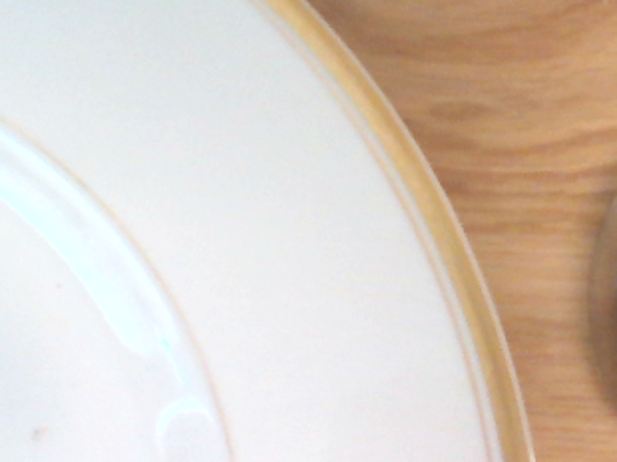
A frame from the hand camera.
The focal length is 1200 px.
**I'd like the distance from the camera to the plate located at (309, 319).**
Around 17.8 centimetres.

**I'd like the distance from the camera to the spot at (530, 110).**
Around 20.0 centimetres.

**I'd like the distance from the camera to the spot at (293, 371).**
Around 17.9 centimetres.

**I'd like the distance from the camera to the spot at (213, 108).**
Around 17.9 centimetres.

